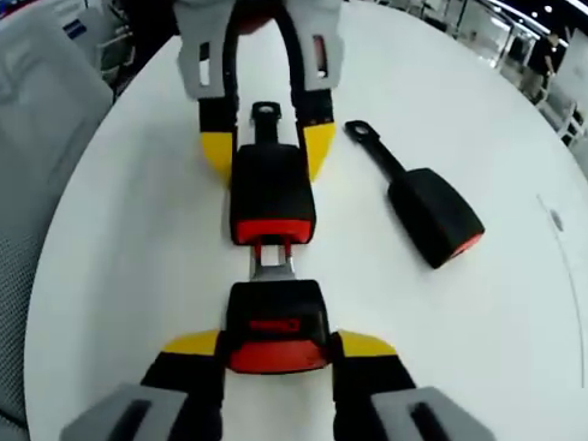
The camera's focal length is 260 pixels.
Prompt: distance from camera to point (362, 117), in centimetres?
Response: 24.9 cm.

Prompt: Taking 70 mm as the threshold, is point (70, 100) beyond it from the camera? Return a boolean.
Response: True

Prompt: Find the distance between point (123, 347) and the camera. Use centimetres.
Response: 11.0 cm.

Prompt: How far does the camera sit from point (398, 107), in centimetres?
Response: 27.5 cm.

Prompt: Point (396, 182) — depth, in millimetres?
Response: 179 mm.

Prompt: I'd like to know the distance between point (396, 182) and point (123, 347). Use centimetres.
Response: 21.4 cm.

